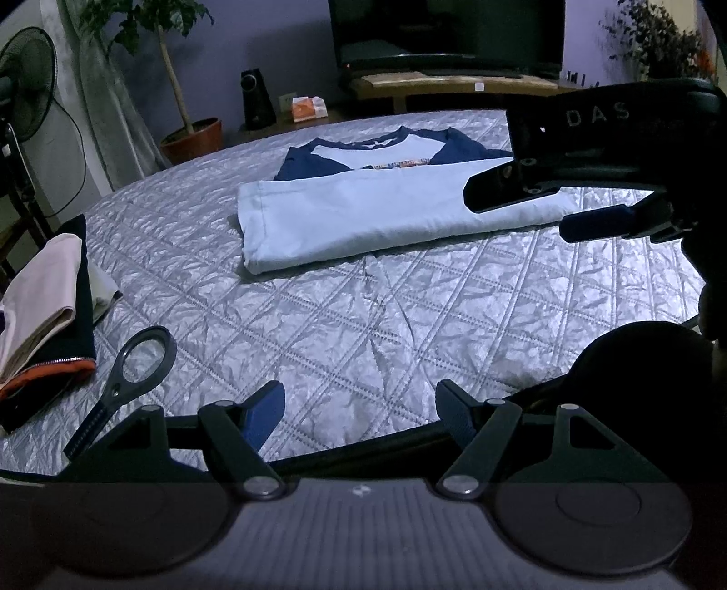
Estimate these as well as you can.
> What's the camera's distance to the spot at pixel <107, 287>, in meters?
0.274 meters
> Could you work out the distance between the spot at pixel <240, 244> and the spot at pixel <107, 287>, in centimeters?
15.3 centimeters
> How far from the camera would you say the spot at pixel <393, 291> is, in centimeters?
25.0 centimeters
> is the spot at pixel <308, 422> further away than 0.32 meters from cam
No
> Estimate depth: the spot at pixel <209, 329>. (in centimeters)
24.4 centimeters
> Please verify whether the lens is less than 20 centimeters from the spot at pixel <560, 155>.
Yes
